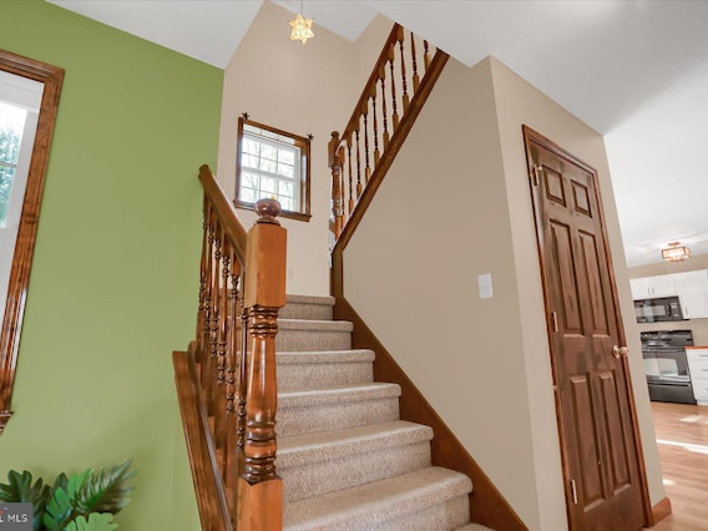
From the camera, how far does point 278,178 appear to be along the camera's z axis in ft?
16.1

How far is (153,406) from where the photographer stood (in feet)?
6.35

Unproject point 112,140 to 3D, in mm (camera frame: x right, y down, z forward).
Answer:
(-1264, -656, 2014)

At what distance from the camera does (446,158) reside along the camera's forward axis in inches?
91.3

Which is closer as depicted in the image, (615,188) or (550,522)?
(550,522)

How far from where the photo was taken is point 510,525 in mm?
1758

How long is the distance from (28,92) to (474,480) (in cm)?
286

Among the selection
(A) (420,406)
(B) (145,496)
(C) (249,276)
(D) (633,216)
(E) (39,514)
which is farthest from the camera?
(D) (633,216)

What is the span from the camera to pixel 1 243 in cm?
172

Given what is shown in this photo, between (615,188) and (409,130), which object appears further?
(615,188)

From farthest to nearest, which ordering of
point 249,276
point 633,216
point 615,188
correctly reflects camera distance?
point 633,216, point 615,188, point 249,276

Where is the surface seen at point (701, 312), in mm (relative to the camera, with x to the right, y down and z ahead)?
(5951, 802, 6844)

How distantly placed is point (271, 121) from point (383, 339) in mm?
3484

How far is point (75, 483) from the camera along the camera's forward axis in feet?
5.03

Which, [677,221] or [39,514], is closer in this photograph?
[39,514]

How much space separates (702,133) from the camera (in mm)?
3137

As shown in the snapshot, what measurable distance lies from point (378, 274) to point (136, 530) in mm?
1909

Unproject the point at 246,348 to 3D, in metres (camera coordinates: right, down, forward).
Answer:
(-0.37, 0.28, 1.31)

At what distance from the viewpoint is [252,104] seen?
4.78 m

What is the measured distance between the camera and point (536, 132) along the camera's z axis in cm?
228

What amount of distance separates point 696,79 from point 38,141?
3744 mm

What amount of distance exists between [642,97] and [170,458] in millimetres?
3557

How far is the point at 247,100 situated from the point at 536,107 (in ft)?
11.6
